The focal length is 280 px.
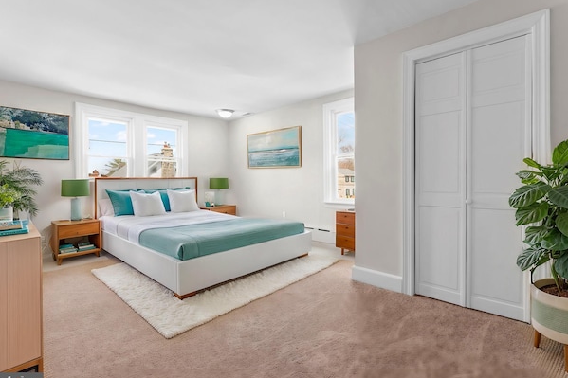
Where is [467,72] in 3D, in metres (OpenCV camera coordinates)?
(1.56, -0.99, 2.45)

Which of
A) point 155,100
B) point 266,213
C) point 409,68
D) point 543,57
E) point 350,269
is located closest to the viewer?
point 543,57

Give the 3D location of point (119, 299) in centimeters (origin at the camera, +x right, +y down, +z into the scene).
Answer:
(-158, 106, 269)

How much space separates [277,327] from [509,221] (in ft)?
6.64

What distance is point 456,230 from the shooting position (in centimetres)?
253

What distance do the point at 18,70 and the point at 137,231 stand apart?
2518 mm

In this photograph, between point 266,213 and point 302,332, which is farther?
point 266,213

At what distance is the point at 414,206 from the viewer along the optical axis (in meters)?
2.75

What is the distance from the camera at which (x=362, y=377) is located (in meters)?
1.65

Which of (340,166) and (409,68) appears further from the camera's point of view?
(340,166)

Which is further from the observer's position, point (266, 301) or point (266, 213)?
point (266, 213)

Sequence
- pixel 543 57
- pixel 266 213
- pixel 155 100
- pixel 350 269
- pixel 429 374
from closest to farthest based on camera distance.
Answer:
pixel 429 374, pixel 543 57, pixel 350 269, pixel 155 100, pixel 266 213

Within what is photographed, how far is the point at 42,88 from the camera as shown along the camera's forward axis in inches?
163

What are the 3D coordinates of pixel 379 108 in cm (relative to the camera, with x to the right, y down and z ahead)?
(98, -83, 293)

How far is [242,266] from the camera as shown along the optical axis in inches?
126

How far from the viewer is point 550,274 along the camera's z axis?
207cm

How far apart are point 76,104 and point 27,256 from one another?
3.82 m

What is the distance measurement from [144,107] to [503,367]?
588 cm

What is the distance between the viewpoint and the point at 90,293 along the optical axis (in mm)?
2843

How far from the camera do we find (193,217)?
174 inches

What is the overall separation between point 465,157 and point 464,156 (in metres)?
0.01

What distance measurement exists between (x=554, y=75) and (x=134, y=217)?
16.2 feet

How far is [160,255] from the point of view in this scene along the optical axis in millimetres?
2913
